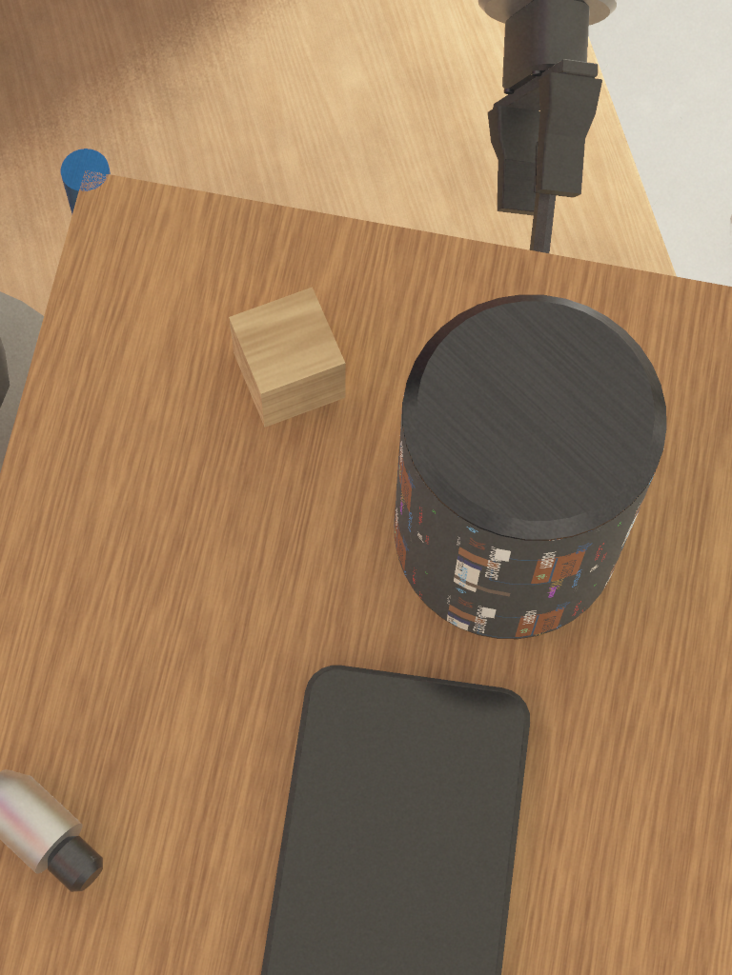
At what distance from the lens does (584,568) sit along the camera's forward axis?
22.55 inches

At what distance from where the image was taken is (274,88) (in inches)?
47.55

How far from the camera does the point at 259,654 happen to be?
631 millimetres

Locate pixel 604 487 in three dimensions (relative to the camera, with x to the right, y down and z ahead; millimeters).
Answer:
(65, 0, 535)

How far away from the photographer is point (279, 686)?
628 millimetres

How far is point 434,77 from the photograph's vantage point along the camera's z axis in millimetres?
1211

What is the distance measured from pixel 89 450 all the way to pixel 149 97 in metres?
0.597

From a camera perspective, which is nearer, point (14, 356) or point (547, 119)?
point (547, 119)

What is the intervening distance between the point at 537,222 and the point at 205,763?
1.198ft

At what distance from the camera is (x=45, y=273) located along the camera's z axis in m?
1.163

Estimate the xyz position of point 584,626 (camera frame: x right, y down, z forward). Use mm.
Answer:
(71, 45, 635)

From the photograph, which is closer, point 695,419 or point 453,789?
point 453,789

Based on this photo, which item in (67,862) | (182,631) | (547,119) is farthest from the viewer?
(547,119)

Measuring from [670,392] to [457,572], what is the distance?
0.127 meters

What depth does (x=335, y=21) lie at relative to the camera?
4.017 feet

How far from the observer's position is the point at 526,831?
0.612 metres

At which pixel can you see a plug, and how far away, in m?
(45, 832), 0.591 m

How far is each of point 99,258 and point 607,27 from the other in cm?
154.9
